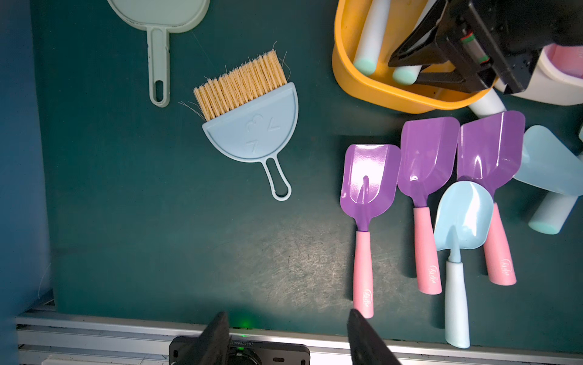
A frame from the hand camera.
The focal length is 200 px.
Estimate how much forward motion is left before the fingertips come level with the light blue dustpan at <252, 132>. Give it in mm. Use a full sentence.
The along-axis distance from the fingertips to the light blue dustpan at <252, 132> works out to 194 mm.

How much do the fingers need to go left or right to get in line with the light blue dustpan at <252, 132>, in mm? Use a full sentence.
To line the gripper up with the light blue dustpan at <252, 132>, it needs to move 45 mm to the left.

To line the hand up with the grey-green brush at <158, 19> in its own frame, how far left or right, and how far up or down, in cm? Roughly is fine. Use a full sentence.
The sideways and vertical offset from the gripper's axis to the grey-green brush at <158, 19> is 15 cm to the left and 15 cm up.

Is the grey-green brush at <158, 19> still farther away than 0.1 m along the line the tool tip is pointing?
Yes

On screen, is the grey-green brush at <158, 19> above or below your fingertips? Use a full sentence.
The grey-green brush at <158, 19> appears above the fingertips in the image.

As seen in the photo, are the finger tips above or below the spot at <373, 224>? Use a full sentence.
In the photo, the finger tips are below the spot at <373, 224>.

